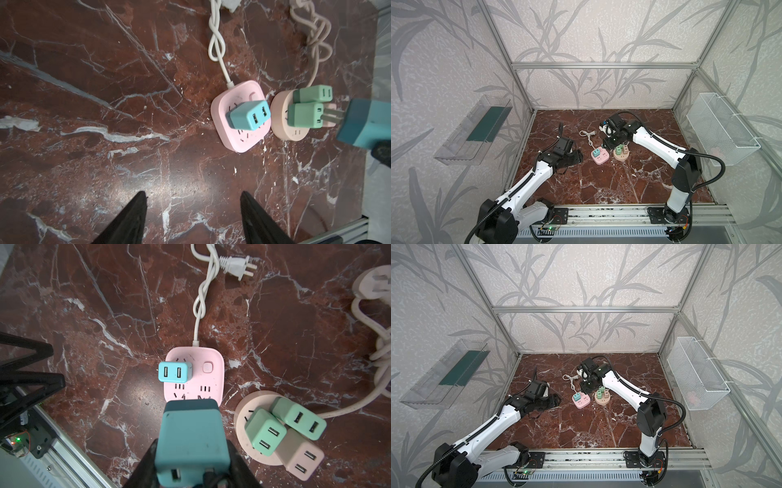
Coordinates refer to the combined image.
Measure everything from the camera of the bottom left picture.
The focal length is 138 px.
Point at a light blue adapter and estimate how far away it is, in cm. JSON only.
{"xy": [174, 371], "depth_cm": 18.2}
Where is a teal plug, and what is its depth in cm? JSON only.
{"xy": [191, 440], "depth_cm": 7.8}
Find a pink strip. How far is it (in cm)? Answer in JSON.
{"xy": [211, 379], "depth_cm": 21.8}
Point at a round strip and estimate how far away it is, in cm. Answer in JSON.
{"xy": [243, 412], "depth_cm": 21.2}
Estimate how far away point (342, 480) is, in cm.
21.7
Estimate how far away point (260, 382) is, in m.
0.233
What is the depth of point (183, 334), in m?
0.254
